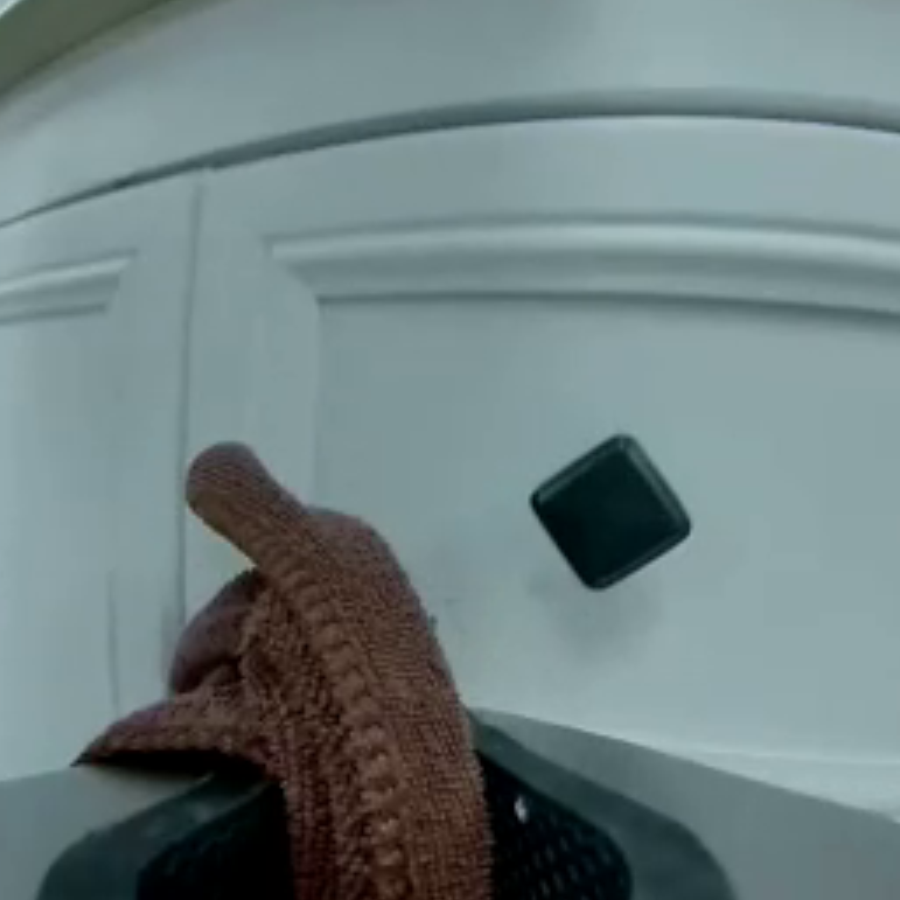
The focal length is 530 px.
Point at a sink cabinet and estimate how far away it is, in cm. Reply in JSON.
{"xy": [723, 351], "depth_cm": 11.7}
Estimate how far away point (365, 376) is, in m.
0.154
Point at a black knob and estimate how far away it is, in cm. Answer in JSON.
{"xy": [614, 513], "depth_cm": 11.4}
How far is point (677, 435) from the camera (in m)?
0.123
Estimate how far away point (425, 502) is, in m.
0.149
